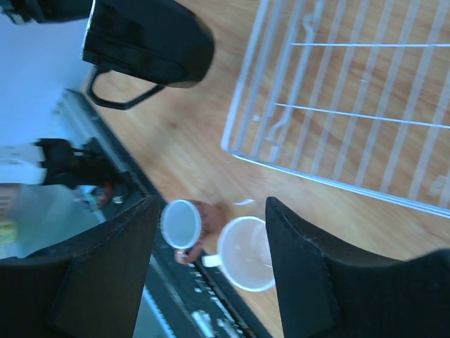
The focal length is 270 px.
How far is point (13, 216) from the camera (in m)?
0.857
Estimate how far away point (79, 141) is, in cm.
70.2
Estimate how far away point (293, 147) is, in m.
0.404
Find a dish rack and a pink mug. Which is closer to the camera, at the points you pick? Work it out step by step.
Dish rack: at (339, 105), depth ~ 37.5 cm
Pink mug: at (188, 221), depth ~ 42.7 cm
Depths: 37.5 < 42.7
Closer to the camera: dish rack
